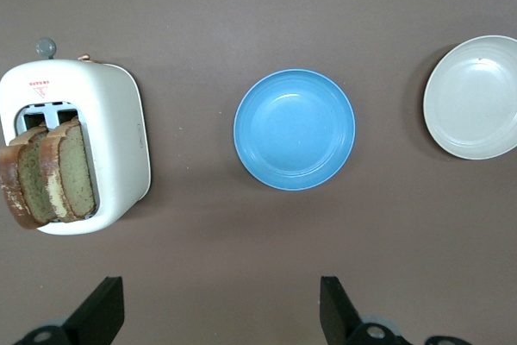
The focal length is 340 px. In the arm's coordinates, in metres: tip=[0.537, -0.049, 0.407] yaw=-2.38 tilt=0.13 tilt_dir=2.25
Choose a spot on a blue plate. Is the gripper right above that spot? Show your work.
Blue plate: pixel (294, 123)
Spot straight below the gripper: (240, 142)
Offset right in the picture: about 0.091 m
Offset up in the picture: about 0.030 m
Picture right, in the arm's axes = (cos(yaw), sin(yaw)) = (cos(-2.38), sin(-2.38)) = (-0.724, -0.690)
Picture up, in the arm's axes = (-sin(yaw), cos(yaw)) = (0.690, -0.724)
Move = offset right * picture right + offset up * picture up = 0.091 * (-0.724, -0.690) + 0.030 * (0.690, -0.724) = (-0.045, -0.085) m
Goal = tip + move = (0.537, -0.049) + (-0.045, -0.085) = (0.492, -0.134) m
Length of the move = sqrt((-0.045)^2 + (-0.085)^2) = 0.096 m
Lined up (within 0.02 m)? 0.096 >= 0.02, so no
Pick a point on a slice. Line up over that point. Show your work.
Slice: pixel (21, 183)
Spot straight below the gripper: (240, 142)
Offset right in the picture: about -0.227 m
Offset up in the picture: about -0.002 m
Picture right, in the arm's axes = (cos(yaw), sin(yaw)) = (cos(-2.38), sin(-2.38)) = (-0.724, -0.690)
Picture up, in the arm's axes = (-sin(yaw), cos(yaw)) = (0.690, -0.724)
Move = offset right * picture right + offset up * picture up = -0.227 * (-0.724, -0.690) + (-0.002) * (0.690, -0.724) = (0.163, 0.158) m
Goal = tip + move = (0.537, -0.049) + (0.163, 0.158) = (0.700, 0.109) m
Length of the move = sqrt(0.163^2 + 0.158^2) = 0.227 m
Lined up to begin with (within 0.02 m)? 0.227 >= 0.02, so no
